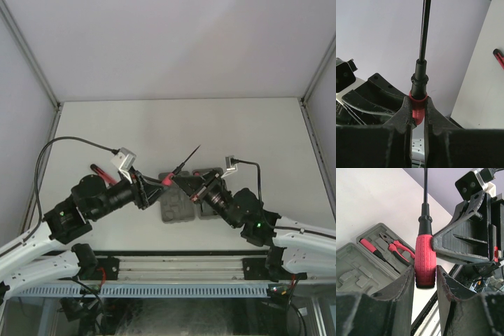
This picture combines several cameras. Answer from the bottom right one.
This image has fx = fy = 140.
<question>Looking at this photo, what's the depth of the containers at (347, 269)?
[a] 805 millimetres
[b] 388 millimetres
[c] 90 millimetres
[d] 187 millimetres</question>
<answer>[b] 388 millimetres</answer>
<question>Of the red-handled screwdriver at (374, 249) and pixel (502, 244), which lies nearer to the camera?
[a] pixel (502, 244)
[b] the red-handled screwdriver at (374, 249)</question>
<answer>[a] pixel (502, 244)</answer>
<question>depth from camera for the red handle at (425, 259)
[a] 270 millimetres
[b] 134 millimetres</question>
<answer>[b] 134 millimetres</answer>
